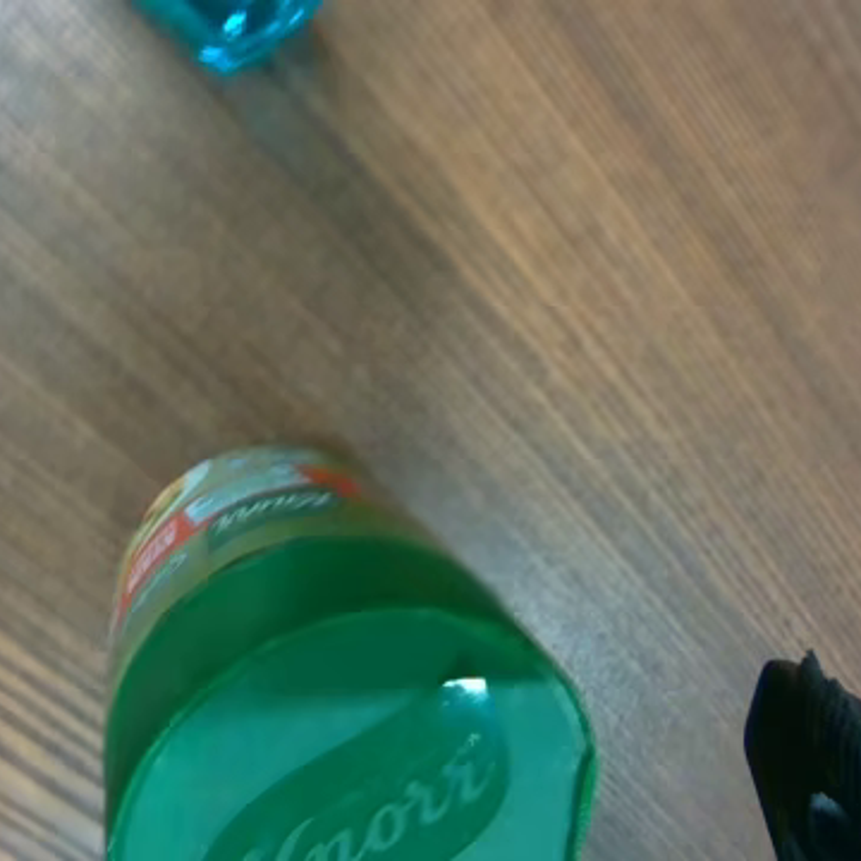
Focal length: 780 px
First claim: the blue bottle at pixel 247,39 is not nearer the camera than the green-lidded jar at pixel 347,725. Second claim: the green-lidded jar at pixel 347,725 is not nearer the camera than the blue bottle at pixel 247,39. Which is mistaken, the first claim or the second claim?
A. the second claim
B. the first claim
A.
If you slide a card upward over the picture from the bottom, which of the green-lidded jar at pixel 347,725 or the blue bottle at pixel 247,39 disappears later?
A. the blue bottle
B. the green-lidded jar
A.
Which of the green-lidded jar at pixel 347,725 or the blue bottle at pixel 247,39 survives longer if the picture is cropped downward from its top?
A. the green-lidded jar
B. the blue bottle
A.
